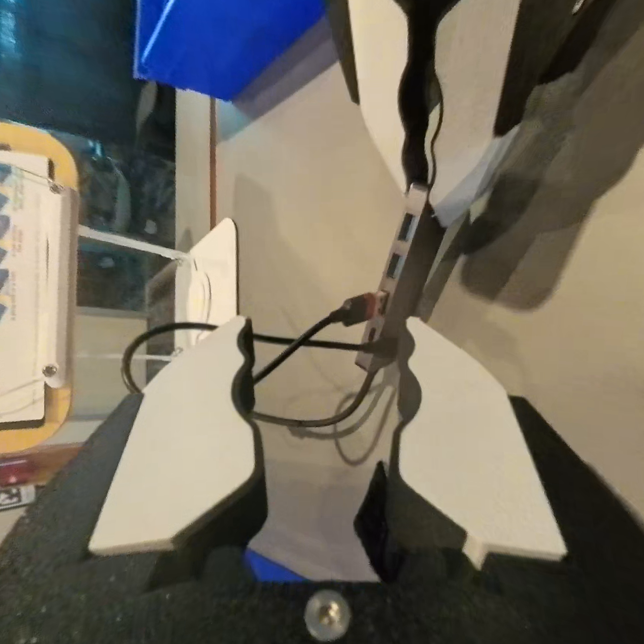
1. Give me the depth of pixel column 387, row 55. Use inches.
around 5.9in
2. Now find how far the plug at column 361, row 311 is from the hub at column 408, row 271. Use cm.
around 3.2cm
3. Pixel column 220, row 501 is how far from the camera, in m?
around 0.065m
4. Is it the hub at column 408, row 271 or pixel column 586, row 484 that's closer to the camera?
pixel column 586, row 484
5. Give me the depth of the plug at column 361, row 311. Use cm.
around 18.7cm
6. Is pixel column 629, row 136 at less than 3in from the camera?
no
